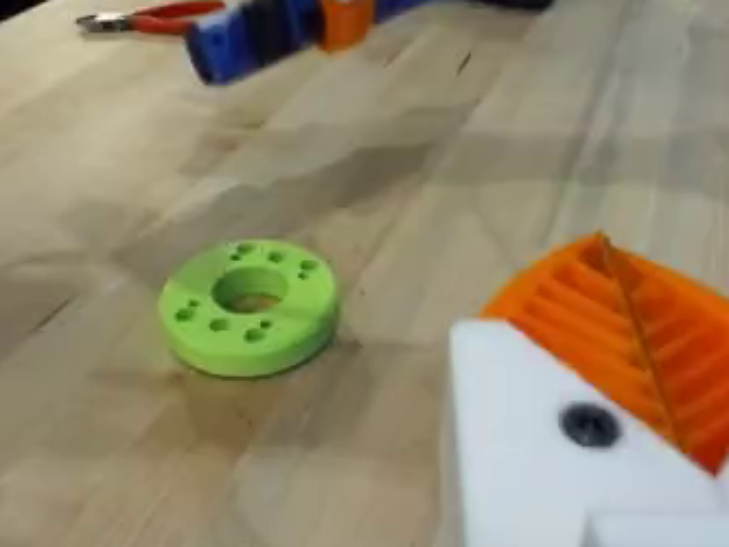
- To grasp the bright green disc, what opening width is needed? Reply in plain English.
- The estimated width of the bright green disc is 9 cm.
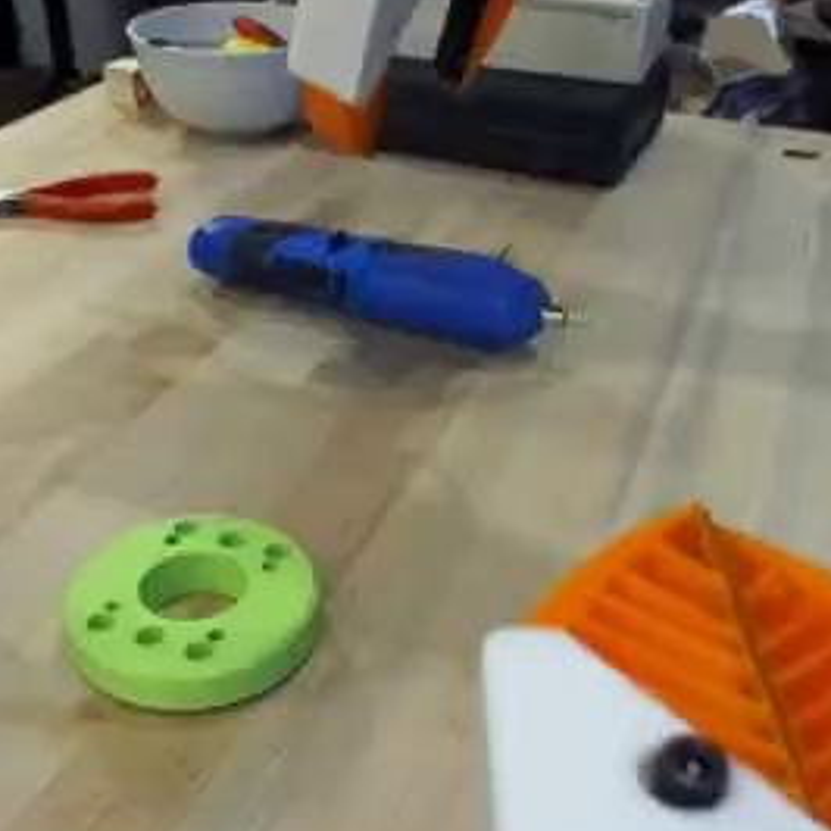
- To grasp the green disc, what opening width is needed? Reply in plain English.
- The estimated width of the green disc is 9 cm.
